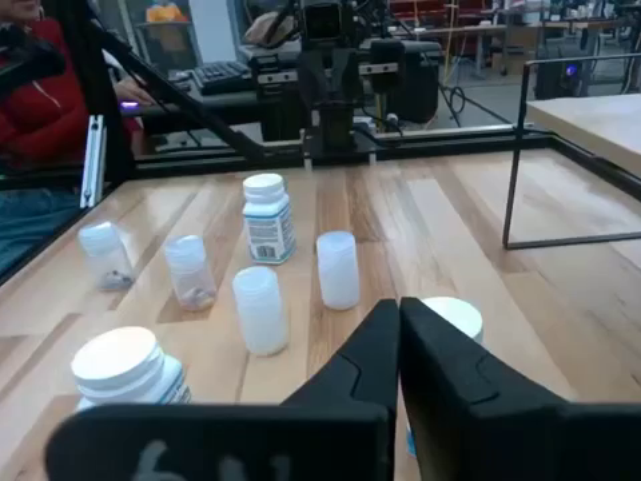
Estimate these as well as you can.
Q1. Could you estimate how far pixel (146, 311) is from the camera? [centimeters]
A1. 39.9 cm.

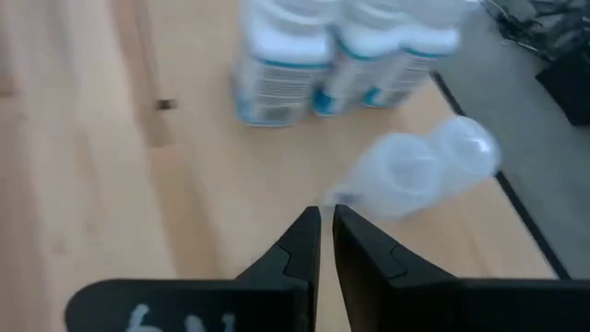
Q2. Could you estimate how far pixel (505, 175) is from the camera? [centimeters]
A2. 166.9 cm.

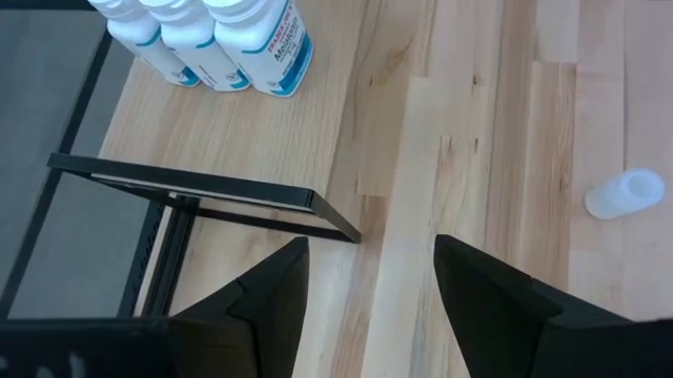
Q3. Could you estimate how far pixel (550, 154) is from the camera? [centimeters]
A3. 34.7 cm.

